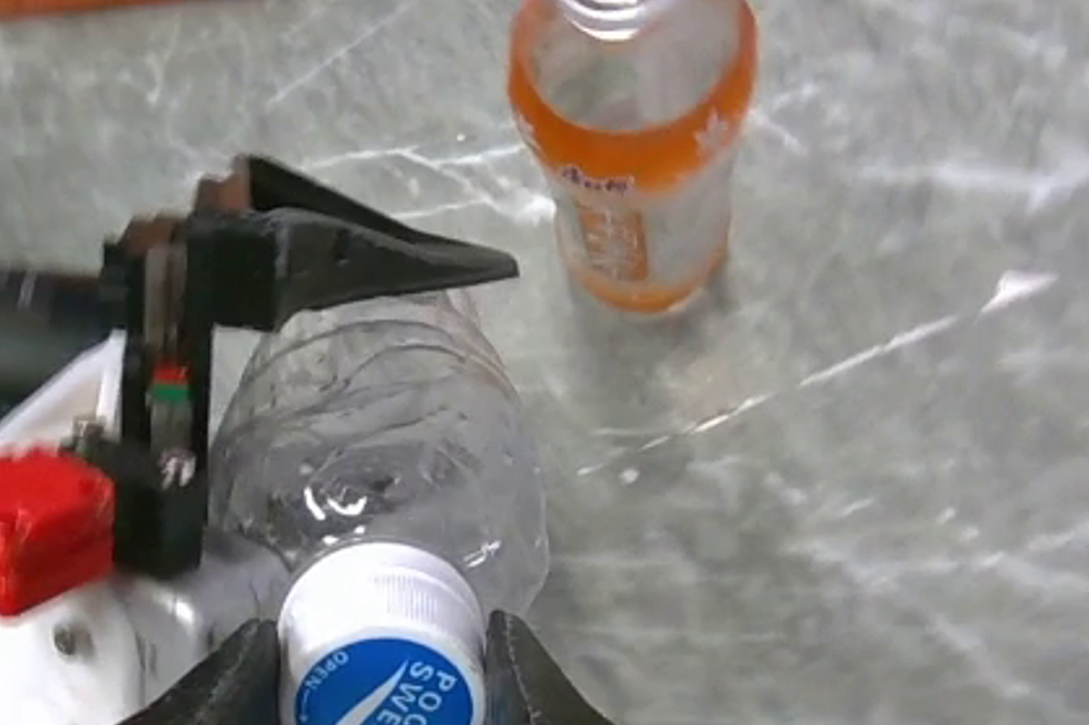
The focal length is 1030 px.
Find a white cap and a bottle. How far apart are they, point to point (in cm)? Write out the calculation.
White cap: pixel (380, 622), depth ≈ 13.0 cm
Bottle: pixel (635, 45), depth ≈ 23.2 cm
Gap across the image ≈ 13.2 cm
Depth gap = 23.2 - 13.0 = 10.2 cm
Straight-line distance = sqrt(gap across the image^2 + depth gap^2) = sqrt(13.2^2 + 10.2^2) = 16.7 cm
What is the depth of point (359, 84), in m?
0.458
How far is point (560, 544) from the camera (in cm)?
42.9
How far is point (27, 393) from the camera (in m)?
0.212
